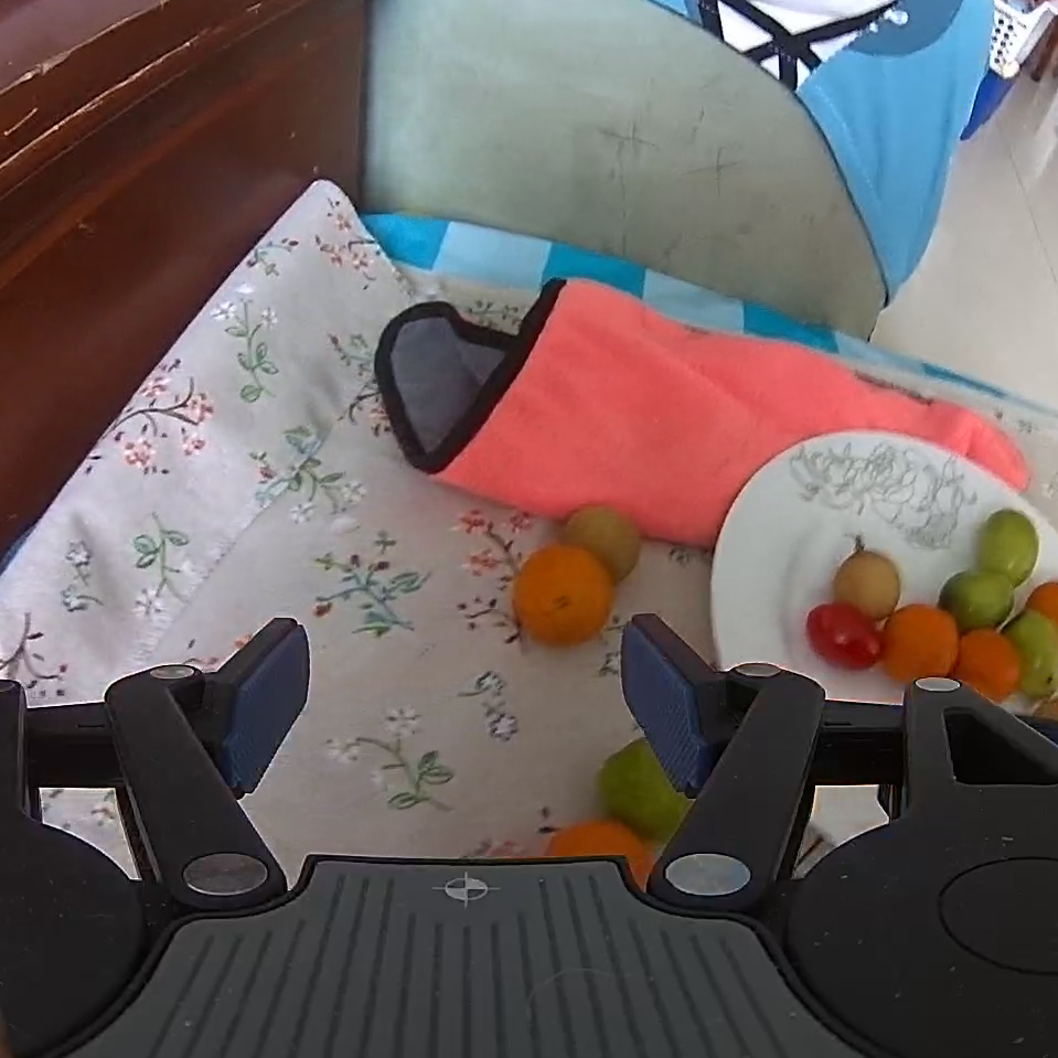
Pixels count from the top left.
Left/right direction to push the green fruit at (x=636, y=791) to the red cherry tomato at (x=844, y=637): right.
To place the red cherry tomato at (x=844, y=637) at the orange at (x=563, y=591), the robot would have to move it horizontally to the left in the image.
